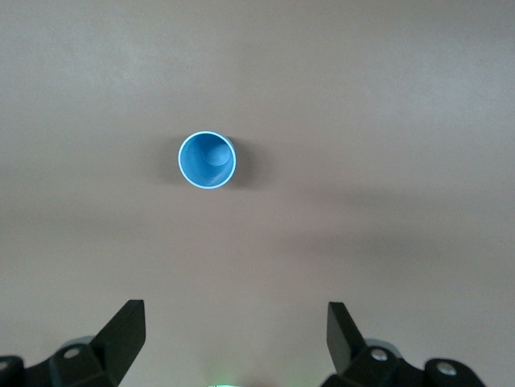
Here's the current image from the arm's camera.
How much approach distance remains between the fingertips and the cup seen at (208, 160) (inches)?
roughly 14.7 inches
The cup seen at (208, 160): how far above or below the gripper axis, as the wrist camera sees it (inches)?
up: 3.0 inches
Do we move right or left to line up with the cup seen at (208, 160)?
left
